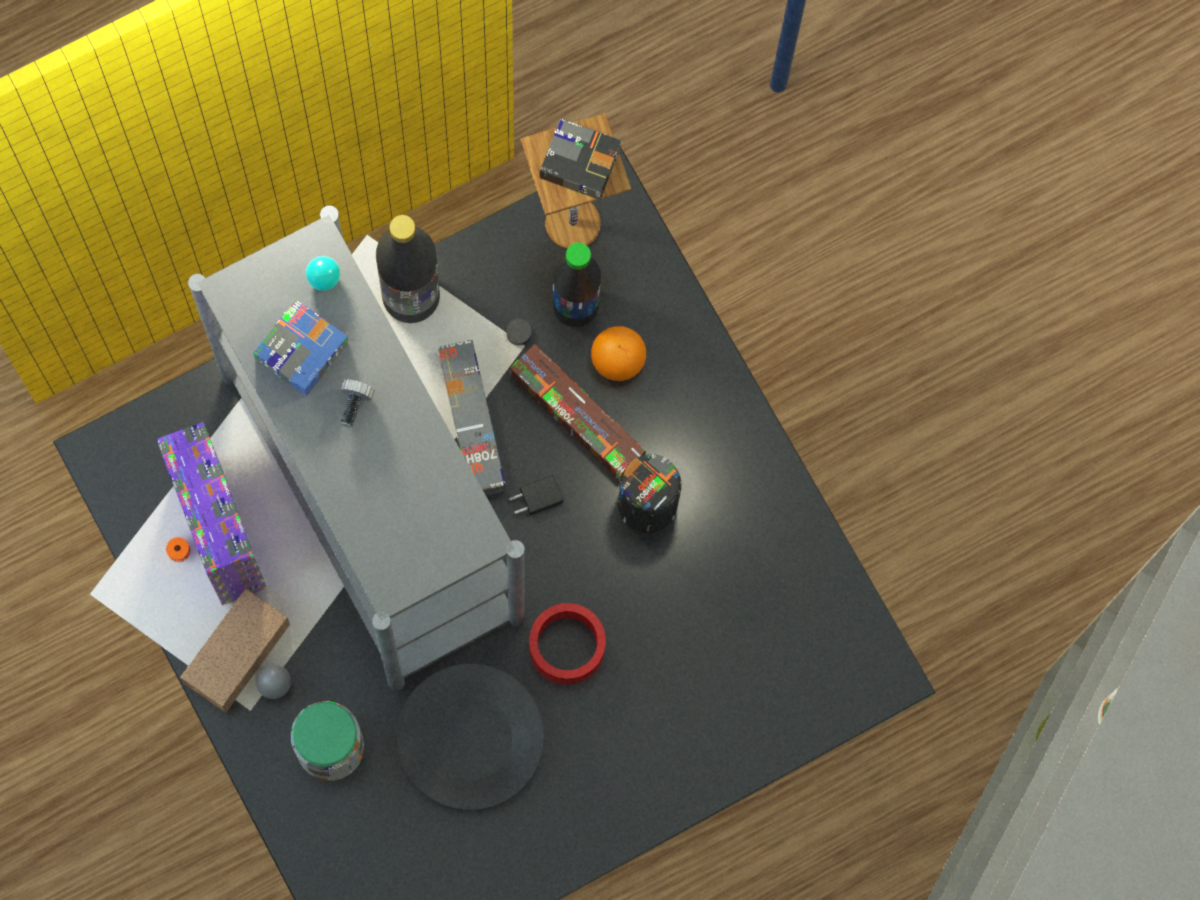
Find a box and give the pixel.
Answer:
(235,650)

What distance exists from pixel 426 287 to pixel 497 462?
0.798 feet

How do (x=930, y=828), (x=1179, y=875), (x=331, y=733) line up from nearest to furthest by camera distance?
(x=1179, y=875)
(x=331, y=733)
(x=930, y=828)

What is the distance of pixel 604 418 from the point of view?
166.29 inches

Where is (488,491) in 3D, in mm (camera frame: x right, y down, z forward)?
(-143, 53, 4210)

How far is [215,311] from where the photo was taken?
382.8 centimetres

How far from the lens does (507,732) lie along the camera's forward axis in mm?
4160

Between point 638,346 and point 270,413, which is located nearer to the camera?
point 270,413

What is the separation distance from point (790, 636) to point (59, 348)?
1.385 m

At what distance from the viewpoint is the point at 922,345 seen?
524.0 cm

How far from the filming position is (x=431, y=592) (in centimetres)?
375.6

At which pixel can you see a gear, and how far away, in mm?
[174, 546], 4189 mm

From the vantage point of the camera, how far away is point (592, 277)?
4136mm

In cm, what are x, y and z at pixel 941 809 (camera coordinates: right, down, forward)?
(52.7, 55.4, 506.9)

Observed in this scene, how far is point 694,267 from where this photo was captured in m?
5.262

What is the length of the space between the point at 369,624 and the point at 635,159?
1.368 metres

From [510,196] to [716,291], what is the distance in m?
0.365

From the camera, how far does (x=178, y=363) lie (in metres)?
5.207

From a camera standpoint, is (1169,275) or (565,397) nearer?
(565,397)
